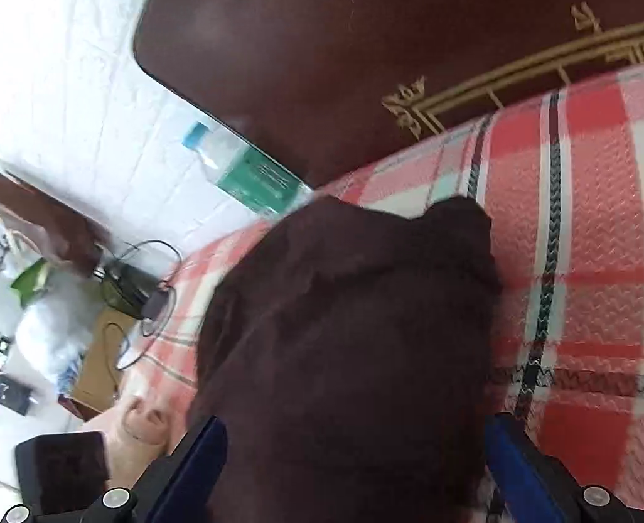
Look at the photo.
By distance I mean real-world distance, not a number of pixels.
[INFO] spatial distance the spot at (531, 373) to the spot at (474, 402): 2.4 cm
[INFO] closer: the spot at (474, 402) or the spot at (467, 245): The spot at (474, 402)
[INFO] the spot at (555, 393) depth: 10.9 cm
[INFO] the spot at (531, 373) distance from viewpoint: 12.1 cm
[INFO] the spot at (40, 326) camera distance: 98.5 cm
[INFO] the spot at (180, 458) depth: 8.6 cm
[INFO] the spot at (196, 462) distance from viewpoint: 9.1 cm
